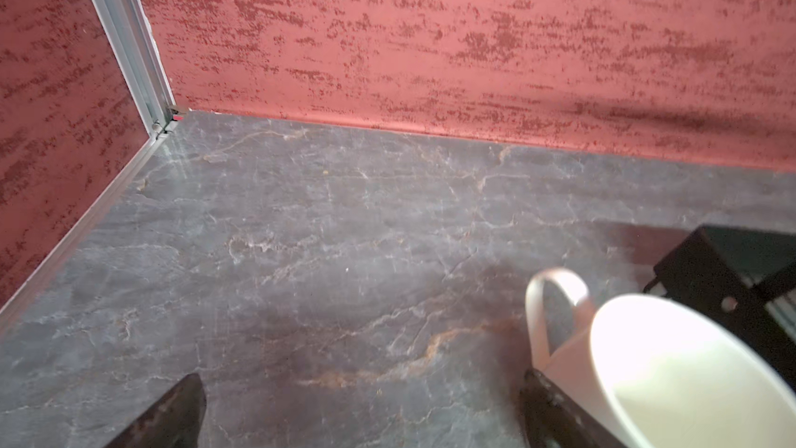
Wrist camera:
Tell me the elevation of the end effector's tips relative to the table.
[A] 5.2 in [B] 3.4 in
[A] 5.2 in
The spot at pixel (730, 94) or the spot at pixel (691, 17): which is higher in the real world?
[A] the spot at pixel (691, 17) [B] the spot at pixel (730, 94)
[A] the spot at pixel (691, 17)
